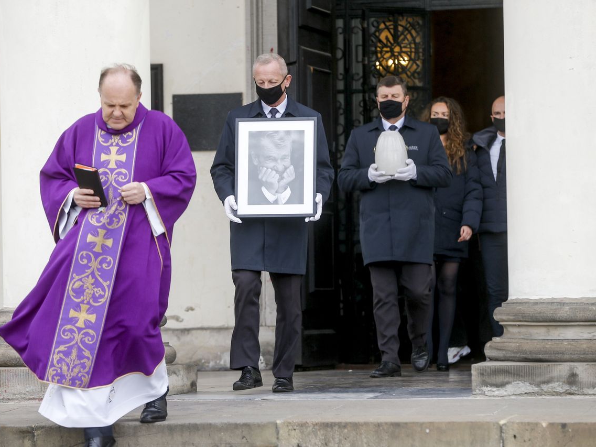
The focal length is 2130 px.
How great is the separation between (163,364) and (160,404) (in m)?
0.22

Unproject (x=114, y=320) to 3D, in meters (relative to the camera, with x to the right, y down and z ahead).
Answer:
(-0.85, 0.45, 9.80)

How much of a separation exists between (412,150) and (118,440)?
16.0 ft

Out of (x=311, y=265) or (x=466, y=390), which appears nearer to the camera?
(x=466, y=390)

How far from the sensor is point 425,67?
17438mm

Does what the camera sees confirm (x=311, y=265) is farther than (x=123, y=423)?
Yes

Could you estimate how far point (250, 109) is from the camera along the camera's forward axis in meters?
13.0

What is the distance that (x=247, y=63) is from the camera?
1642 cm

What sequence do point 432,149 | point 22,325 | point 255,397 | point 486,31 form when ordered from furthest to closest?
1. point 486,31
2. point 432,149
3. point 255,397
4. point 22,325

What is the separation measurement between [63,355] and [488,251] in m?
6.49

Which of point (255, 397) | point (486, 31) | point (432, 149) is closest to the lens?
point (255, 397)

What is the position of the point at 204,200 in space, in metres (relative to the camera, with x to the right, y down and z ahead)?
(-0.73, -0.18, 16.58)

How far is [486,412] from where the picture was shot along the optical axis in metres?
10.0

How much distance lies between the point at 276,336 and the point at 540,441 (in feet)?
12.1

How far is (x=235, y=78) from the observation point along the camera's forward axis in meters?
16.5

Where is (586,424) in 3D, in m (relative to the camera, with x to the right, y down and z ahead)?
(1.24, 0.86, 9.15)

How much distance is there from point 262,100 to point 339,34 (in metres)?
4.23

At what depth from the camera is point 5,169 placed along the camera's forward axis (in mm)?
12540

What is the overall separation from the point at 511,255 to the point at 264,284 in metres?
4.63

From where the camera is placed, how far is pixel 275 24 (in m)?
16.3

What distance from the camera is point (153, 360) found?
10.00 meters

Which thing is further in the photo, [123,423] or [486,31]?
[486,31]

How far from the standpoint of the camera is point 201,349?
53.9ft
